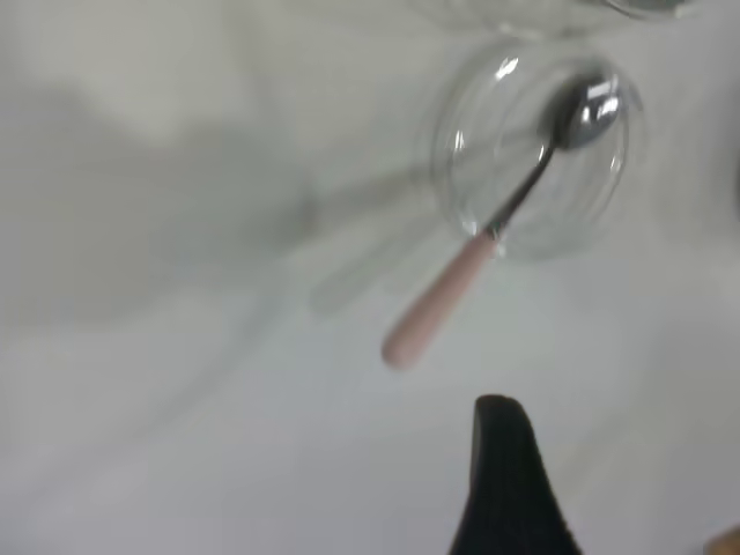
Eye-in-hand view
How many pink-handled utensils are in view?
Just one.
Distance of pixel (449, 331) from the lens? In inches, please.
roughly 11.8 inches
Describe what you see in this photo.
A clear glass container stands on a pale, smooth surface with a pink-handled metal spoon resting in it. A dark gripper finger reaches in from the bottom edge, and parts of other objects show at the top and right edges. The image is somewhat blurry, with soft shadows across the surface.
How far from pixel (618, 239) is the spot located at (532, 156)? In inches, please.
roughly 2.8 inches
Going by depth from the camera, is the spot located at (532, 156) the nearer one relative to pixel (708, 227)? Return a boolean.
true
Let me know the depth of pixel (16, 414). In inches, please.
roughly 9.1 inches
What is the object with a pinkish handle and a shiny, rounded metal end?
It is a spoon.
